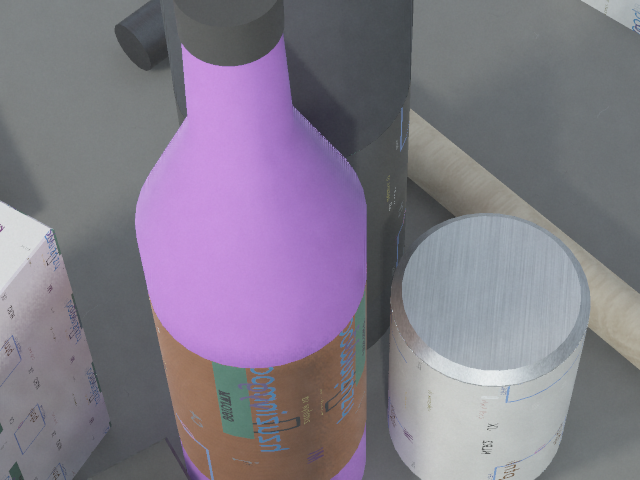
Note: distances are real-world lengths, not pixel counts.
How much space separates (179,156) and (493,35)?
1.129 ft

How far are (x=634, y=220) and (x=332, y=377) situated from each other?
23.2 cm

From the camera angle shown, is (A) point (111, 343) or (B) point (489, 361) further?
(A) point (111, 343)

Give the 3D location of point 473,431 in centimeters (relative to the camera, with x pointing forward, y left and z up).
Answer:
(64.0, -5.8, -7.3)

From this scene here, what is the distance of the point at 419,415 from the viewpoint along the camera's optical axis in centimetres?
65.1

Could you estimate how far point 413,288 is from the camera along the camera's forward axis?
624 millimetres

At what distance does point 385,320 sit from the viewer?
730 mm

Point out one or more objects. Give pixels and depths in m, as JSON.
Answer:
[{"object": "can", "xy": [484, 348], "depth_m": 0.610}]

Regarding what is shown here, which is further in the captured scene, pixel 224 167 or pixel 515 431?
pixel 515 431

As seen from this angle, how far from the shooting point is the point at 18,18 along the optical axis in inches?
32.98

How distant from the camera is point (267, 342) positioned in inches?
21.59

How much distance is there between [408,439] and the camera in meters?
0.68

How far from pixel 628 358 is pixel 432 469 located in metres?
0.10

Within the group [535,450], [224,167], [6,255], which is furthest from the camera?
[535,450]

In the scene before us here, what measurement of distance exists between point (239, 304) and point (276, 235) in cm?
2.8

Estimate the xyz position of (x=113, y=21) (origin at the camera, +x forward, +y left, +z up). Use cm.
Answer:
(83.5, 10.2, 10.8)

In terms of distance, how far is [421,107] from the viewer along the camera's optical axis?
31.63 inches

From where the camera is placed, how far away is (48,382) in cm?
63.9
